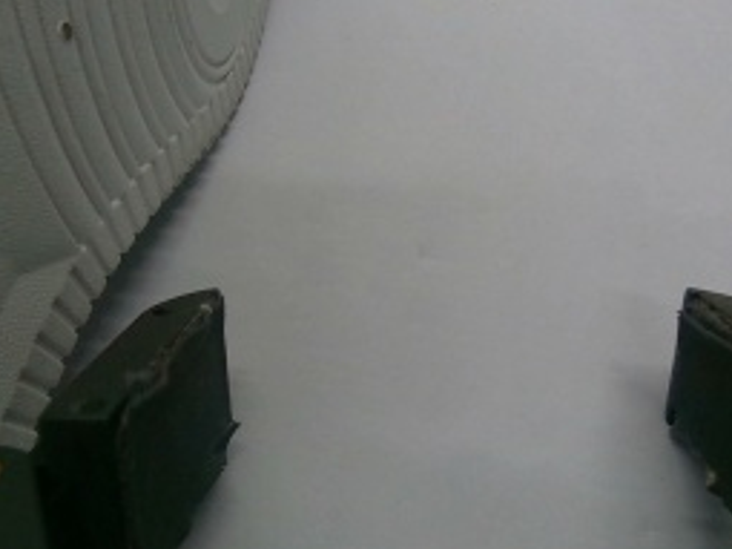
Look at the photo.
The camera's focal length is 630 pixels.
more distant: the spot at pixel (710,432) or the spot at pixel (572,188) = The spot at pixel (572,188).
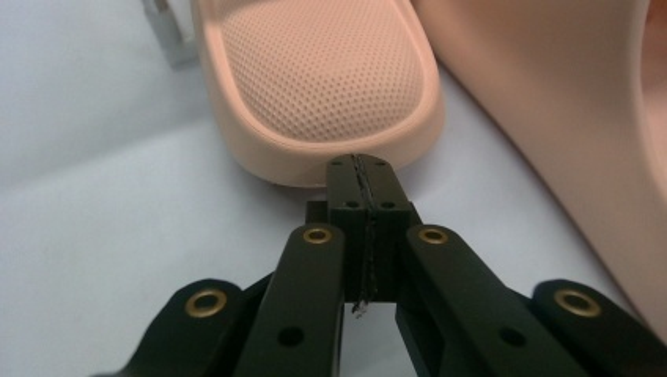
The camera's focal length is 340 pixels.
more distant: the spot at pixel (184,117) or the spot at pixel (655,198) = The spot at pixel (184,117).
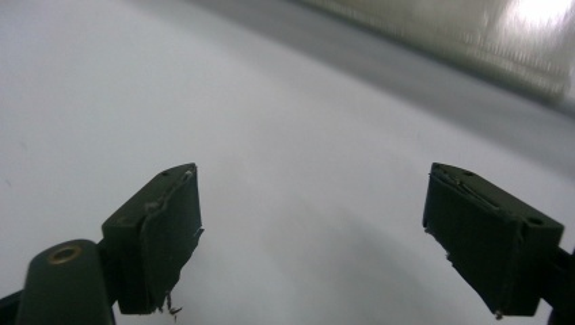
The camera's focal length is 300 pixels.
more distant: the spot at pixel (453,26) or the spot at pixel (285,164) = The spot at pixel (453,26).
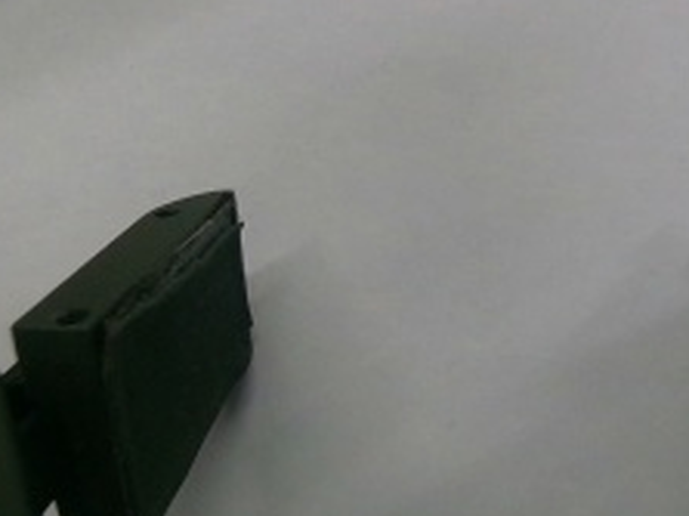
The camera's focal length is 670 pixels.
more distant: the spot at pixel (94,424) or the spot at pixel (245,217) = The spot at pixel (245,217).
